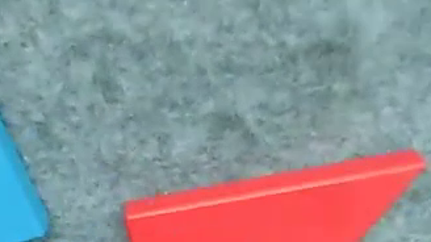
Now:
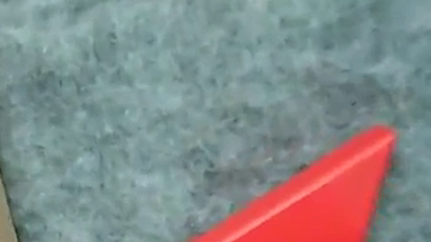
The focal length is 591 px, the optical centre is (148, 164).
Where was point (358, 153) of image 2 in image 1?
moved
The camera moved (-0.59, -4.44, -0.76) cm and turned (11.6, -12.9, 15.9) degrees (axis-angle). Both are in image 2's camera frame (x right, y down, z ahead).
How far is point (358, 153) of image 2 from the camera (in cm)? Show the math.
In image 1: it moved, so can't triangulate
Depth by eye ≈ 11.0 cm
